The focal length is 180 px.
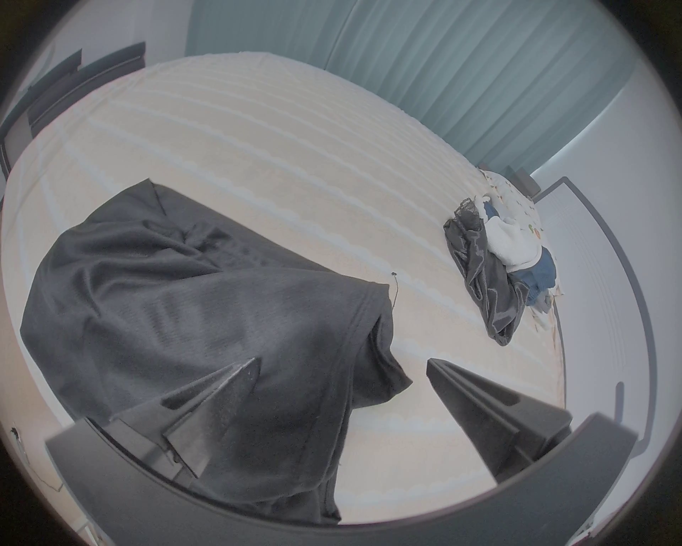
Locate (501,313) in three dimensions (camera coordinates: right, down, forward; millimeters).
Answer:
(258, 65, 234)

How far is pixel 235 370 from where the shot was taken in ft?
0.244

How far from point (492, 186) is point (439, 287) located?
99.1 cm

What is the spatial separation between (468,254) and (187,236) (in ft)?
1.224

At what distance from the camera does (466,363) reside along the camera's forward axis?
0.660 ft

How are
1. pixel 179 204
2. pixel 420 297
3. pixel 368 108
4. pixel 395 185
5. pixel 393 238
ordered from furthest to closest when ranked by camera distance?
pixel 368 108, pixel 395 185, pixel 393 238, pixel 420 297, pixel 179 204

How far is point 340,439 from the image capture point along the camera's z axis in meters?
0.116

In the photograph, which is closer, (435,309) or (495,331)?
(435,309)

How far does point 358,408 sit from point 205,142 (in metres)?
0.356

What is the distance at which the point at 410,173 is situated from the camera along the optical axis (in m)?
0.355

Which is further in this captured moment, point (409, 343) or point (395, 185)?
point (395, 185)

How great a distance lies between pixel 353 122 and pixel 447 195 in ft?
0.955

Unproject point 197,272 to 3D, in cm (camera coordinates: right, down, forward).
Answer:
(-11.7, -0.1, 12.7)

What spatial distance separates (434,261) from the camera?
0.830ft

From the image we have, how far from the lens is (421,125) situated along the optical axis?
739mm

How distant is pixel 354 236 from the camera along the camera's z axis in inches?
8.24

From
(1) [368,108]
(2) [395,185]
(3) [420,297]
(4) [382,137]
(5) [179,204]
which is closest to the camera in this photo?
(5) [179,204]

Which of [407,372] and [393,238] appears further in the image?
[393,238]

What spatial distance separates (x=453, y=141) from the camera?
1.056 metres

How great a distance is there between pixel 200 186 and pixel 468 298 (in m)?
0.389

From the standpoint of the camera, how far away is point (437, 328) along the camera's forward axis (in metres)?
0.203

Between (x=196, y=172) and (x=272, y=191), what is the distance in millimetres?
95

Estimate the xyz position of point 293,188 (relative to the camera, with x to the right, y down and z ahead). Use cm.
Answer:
(-5.6, -10.1, 20.4)
